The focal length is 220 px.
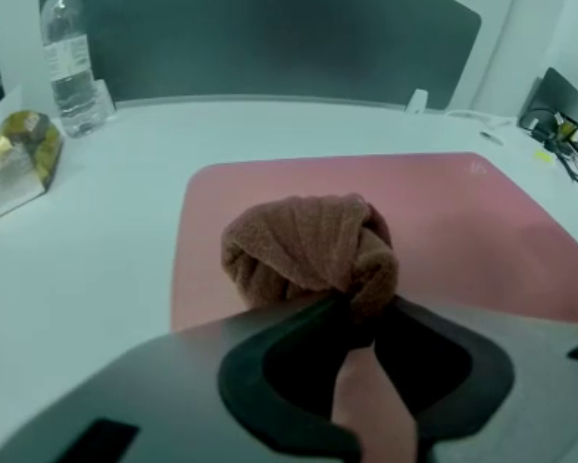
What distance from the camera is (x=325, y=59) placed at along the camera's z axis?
0.963ft

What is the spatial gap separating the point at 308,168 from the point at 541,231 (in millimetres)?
311

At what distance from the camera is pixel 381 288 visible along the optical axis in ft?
0.295

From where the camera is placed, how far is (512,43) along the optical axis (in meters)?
0.342

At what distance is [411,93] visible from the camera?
0.346 metres

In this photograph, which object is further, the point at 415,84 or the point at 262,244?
the point at 415,84

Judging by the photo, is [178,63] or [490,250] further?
[178,63]

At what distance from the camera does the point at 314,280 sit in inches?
4.00

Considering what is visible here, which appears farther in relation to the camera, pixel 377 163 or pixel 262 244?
pixel 377 163

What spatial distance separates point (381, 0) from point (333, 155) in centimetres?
27.9

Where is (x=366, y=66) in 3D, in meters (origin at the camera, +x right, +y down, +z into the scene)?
(0.121, -0.289, 0.304)

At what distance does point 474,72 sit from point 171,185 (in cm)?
101.4

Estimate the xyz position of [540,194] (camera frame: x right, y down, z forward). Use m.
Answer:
(0.409, -0.041, 0.212)

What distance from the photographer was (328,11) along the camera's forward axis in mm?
230

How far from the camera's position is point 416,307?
2.99 inches

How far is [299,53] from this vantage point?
285mm

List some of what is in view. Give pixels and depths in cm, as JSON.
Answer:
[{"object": "brown cloth", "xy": [312, 250], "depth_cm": 10.2}]

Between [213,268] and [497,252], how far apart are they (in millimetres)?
249
